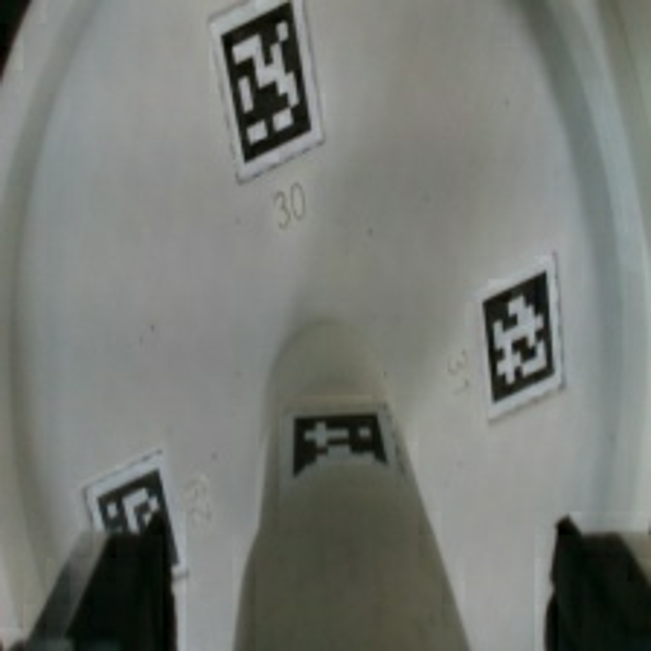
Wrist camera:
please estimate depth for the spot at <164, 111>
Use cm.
~12.8 cm
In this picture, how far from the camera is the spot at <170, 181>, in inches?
~5.2 in
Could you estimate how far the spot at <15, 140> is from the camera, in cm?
~11.5 cm
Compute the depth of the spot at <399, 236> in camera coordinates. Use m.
~0.138 m
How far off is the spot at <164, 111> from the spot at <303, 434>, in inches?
~2.7 in
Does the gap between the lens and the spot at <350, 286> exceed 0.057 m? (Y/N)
Y
